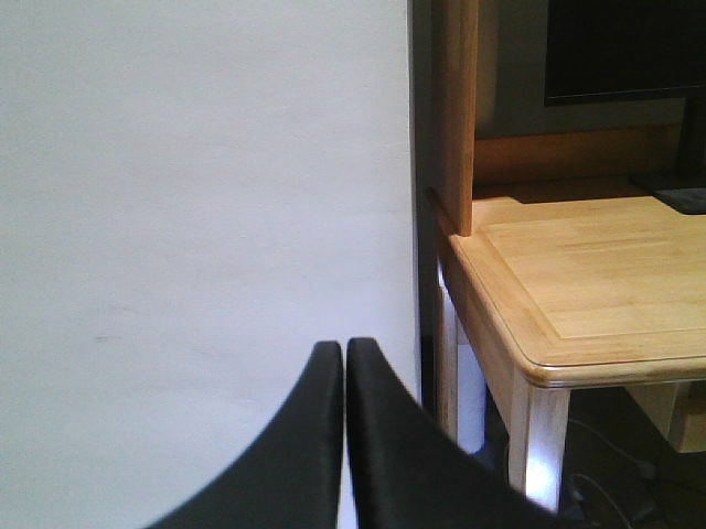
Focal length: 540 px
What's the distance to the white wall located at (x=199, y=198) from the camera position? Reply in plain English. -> I'd say 75.0 cm.
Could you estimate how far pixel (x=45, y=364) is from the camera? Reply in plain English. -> Depth: 84.4 cm.
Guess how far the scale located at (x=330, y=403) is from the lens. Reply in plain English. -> This image doesn't seem to have a scale in it.
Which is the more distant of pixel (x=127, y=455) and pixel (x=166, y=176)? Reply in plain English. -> Pixel (x=127, y=455), I'd say.
